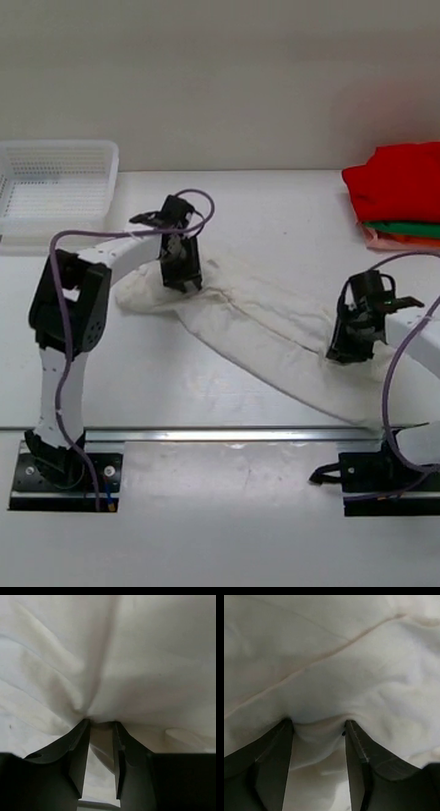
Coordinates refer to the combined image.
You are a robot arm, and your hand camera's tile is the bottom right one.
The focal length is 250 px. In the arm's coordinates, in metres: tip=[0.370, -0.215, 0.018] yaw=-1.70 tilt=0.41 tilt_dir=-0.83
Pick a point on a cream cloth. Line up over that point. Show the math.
Cream cloth: at (319, 639)
Where the gripper would land: (317, 725)
Offset right in the picture ~ 0.002 m
Offset up in the picture ~ 0.052 m
Picture right, in the arm's axes = (cos(yaw), sin(yaw)) = (cos(-1.70), sin(-1.70)) = (-0.129, -0.992)
Picture up, in the arm's axes = (-sin(yaw), cos(yaw)) = (0.992, -0.129)
Move = offset right * picture right + offset up * picture up = 0.002 * (-0.129, -0.992) + 0.052 * (0.992, -0.129) = (0.051, -0.009) m
Goal = tip + move = (0.370, -0.215) + (0.051, -0.009) = (0.421, -0.224) m
Distance to move = sqrt(0.051**2 + (-0.009)**2) = 0.052 m
Lined up to begin with (within 0.02 m)? 0.052 >= 0.02, so no
